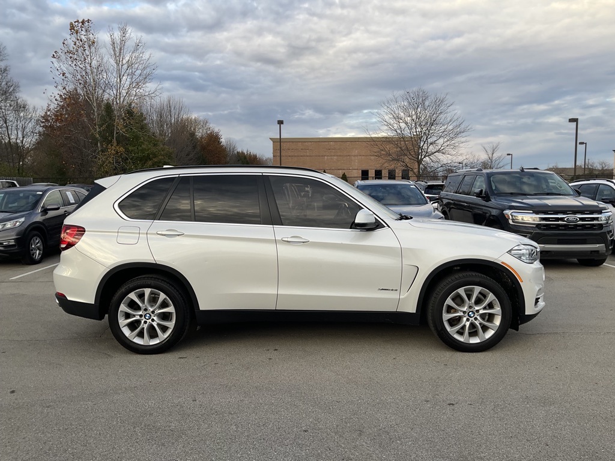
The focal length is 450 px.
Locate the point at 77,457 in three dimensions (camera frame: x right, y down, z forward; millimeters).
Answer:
(-1403, 1388, 2764)

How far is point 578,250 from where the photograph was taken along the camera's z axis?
316 inches

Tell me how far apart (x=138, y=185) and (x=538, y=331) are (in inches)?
181

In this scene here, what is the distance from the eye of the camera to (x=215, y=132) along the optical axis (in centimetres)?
5656

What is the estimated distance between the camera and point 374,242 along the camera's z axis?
4254 millimetres

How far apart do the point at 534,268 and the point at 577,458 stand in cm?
203

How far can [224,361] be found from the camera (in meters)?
4.27

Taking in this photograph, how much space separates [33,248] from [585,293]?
1050cm

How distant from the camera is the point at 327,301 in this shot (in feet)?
14.0

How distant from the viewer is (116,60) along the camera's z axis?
25.6 metres

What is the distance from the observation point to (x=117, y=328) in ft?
14.3

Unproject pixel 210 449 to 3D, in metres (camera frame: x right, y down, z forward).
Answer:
(-0.61, 1.37, 2.83)

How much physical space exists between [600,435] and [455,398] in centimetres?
94

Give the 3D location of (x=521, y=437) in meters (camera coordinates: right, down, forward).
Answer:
(1.38, 1.34, 2.94)

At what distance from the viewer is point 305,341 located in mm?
4773

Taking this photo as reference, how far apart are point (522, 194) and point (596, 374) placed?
5.95m

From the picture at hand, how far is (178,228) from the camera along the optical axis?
4.36 meters

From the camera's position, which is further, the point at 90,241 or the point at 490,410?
the point at 90,241

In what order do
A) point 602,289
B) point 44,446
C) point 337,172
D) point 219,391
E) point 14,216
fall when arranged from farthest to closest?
point 337,172
point 14,216
point 602,289
point 219,391
point 44,446

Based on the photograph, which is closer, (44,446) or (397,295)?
(44,446)

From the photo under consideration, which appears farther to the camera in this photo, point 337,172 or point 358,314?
point 337,172

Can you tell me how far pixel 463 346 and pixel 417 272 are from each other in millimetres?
866

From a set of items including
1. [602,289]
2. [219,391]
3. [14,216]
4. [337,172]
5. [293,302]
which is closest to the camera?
[219,391]
